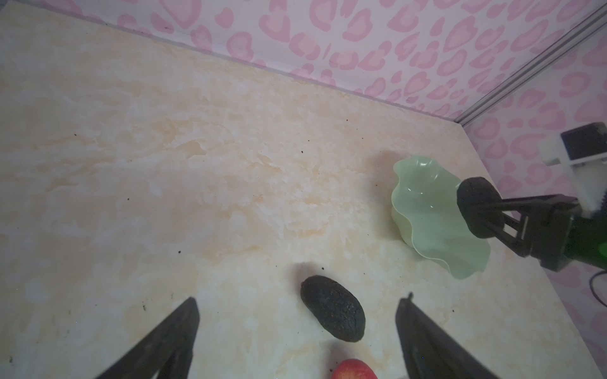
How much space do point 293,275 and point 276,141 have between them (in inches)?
8.67

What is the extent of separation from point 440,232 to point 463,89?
19.22 inches

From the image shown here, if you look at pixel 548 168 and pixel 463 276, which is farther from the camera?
pixel 548 168

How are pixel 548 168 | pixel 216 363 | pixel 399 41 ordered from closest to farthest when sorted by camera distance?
1. pixel 216 363
2. pixel 399 41
3. pixel 548 168

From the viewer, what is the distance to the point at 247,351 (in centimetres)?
24.4

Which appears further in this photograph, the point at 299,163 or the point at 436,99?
the point at 436,99

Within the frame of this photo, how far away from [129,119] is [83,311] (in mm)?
232

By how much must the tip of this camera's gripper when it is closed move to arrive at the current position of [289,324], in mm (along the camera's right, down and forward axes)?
(-8, 112, 179)

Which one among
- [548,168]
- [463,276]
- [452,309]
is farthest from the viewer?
[548,168]

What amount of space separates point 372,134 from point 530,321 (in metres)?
0.50

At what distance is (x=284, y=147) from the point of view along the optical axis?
39.5cm

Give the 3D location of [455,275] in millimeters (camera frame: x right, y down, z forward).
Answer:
(253, 129, 338)

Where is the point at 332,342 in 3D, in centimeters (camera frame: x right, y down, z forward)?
(4.8, 19.2, 28.5)

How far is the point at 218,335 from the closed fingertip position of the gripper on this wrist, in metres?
0.20

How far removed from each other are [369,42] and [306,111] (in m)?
0.22

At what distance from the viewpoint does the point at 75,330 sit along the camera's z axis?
0.658 feet

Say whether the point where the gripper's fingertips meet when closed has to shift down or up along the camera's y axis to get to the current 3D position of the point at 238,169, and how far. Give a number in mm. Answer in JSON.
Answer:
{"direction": "up", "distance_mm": 80}

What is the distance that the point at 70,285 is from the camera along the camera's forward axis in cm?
21.2

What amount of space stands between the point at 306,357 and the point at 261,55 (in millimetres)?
533

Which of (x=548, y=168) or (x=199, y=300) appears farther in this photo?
(x=548, y=168)

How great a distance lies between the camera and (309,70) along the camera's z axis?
52.9 centimetres

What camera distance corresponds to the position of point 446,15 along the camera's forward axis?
1.537 ft

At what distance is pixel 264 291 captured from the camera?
0.913 ft

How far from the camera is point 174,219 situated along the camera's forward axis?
0.899 ft

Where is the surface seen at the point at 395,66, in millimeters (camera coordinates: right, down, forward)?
(258, -300, 555)

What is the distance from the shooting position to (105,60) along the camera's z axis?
33.4 cm

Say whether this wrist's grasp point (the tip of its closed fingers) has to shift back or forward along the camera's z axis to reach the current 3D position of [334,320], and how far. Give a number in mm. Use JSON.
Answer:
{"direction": "forward", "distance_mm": 160}
